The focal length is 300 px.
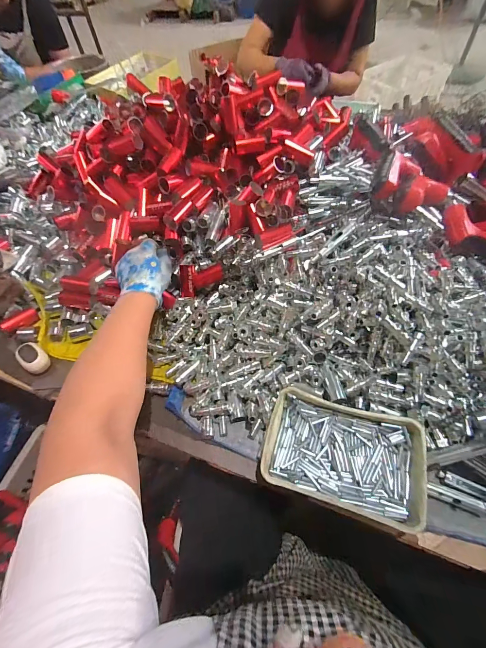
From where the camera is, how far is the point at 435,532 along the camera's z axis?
387mm

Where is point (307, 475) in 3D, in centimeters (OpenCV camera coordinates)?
(8.8, 20.8, 41.0)

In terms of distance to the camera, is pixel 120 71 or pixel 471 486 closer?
pixel 471 486

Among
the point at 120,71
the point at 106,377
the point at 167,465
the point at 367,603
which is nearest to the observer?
the point at 106,377

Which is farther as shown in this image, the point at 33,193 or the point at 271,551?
the point at 33,193

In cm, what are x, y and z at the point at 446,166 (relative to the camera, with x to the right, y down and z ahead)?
(38.8, -30.0, 57.1)

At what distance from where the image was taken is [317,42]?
1132mm

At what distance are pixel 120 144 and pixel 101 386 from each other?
50.6cm

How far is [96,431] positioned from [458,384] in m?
0.486

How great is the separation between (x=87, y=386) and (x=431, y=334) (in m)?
0.462

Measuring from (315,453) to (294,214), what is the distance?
43.3cm

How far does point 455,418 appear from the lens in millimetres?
424

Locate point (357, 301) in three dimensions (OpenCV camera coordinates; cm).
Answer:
(16.7, -3.2, 43.6)

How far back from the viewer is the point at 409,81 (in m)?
2.084

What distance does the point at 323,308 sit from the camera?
43.9 centimetres

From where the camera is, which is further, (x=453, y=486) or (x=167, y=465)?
(x=167, y=465)

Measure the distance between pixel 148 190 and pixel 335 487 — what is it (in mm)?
647

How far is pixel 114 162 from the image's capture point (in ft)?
2.009

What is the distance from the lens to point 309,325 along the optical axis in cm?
46.4

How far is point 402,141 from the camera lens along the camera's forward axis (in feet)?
2.044

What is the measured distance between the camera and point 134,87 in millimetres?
1015

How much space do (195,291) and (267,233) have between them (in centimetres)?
17.4

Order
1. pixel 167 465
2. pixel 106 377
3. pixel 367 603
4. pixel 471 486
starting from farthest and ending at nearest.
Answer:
pixel 167 465 → pixel 367 603 → pixel 471 486 → pixel 106 377
